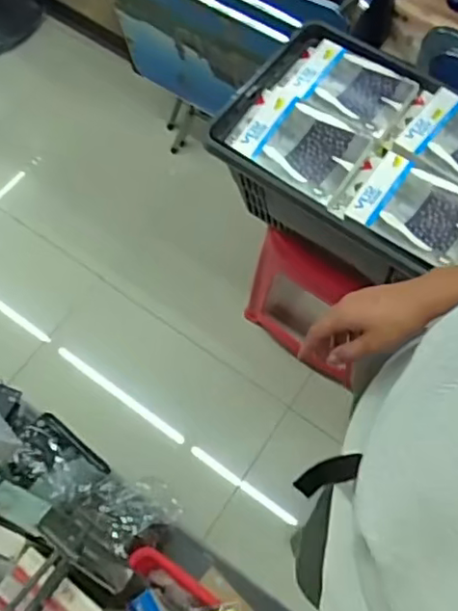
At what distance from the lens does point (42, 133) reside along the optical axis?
6.361 ft

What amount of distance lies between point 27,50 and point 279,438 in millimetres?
1499

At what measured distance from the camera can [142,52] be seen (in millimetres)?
1519

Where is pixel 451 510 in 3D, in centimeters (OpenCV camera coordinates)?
(14.0, 12.7, 39.0)

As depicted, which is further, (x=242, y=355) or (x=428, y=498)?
(x=242, y=355)

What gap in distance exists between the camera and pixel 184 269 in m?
1.85

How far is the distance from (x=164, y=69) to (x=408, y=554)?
4.556ft

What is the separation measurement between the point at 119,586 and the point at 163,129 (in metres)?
1.45

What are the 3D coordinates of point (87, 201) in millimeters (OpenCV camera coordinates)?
(-444, -330, 1918)

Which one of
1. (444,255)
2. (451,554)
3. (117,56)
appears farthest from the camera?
(117,56)

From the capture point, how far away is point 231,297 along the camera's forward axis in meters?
1.82

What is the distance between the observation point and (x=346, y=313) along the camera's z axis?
0.62 m

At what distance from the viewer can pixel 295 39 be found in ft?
3.37

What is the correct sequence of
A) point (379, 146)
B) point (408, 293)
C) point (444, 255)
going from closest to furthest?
point (408, 293)
point (444, 255)
point (379, 146)

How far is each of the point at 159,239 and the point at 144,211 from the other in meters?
0.10

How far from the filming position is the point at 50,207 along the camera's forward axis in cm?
191.3

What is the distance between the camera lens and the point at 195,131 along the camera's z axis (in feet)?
6.18

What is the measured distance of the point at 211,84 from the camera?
4.703ft

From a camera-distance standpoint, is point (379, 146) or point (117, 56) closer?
point (379, 146)

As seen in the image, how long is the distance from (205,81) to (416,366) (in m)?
1.14

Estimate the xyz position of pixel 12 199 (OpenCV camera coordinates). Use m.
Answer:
(-0.659, -0.329, 1.872)

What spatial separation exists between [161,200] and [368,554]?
154.7 cm

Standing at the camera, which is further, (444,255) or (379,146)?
(379,146)
